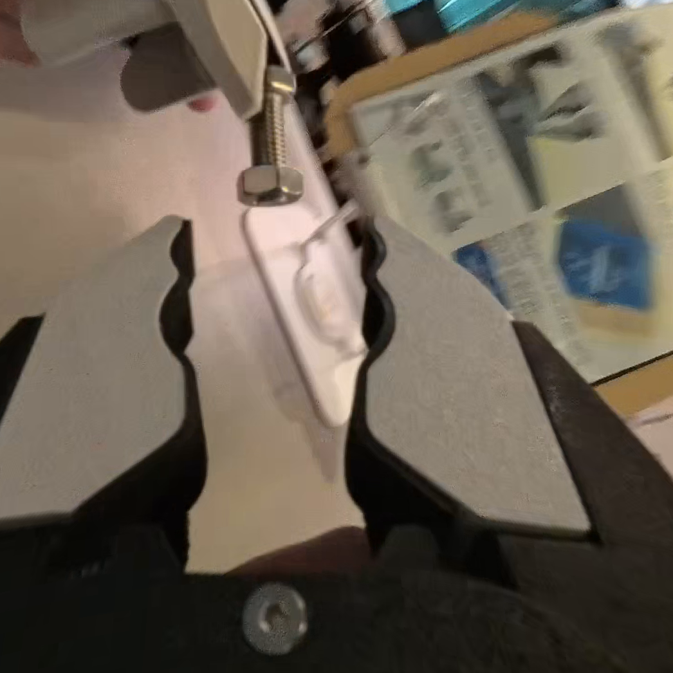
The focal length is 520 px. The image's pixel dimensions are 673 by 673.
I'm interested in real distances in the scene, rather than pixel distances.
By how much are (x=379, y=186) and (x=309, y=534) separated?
27.1 centimetres

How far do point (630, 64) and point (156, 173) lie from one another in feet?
1.377

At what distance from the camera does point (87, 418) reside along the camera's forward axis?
0.072 metres

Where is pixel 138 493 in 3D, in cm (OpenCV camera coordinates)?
(-2.6, 1.9, 6.8)

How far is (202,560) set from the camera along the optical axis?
311mm

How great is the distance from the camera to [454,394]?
3.23 inches

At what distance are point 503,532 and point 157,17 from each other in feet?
0.436

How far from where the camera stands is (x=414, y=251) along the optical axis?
112mm

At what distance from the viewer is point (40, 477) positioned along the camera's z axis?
6.5 cm

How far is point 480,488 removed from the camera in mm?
71

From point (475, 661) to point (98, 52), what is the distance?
17.23 inches

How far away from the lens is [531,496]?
0.233ft

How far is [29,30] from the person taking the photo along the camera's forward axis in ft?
0.402

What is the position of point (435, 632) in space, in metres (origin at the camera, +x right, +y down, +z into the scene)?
(0.008, 0.027, 0.054)

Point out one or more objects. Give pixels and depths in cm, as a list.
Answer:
- bolt [267, 127]: 13.2 cm
- hex nut [271, 184]: 12.9 cm
